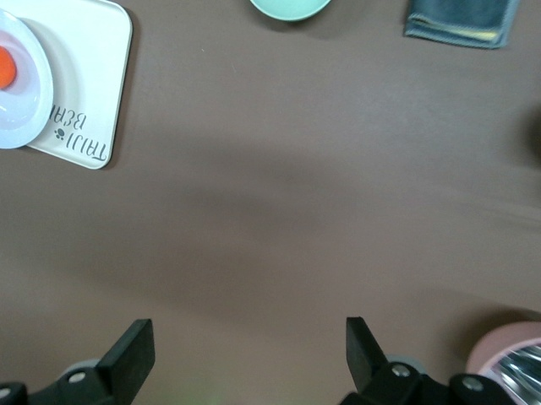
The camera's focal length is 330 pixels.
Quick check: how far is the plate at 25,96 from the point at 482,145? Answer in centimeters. 73.5
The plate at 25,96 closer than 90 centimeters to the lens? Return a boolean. True
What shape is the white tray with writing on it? It looks rectangular with rounded corners, though only part of it is in view.
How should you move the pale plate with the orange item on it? Keep it level so the item doesn't roll off.
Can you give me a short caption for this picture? Dishes and a folded cloth sit around the edges of a mostly bare brownish-grey surface, with two black gripper fingers in view.
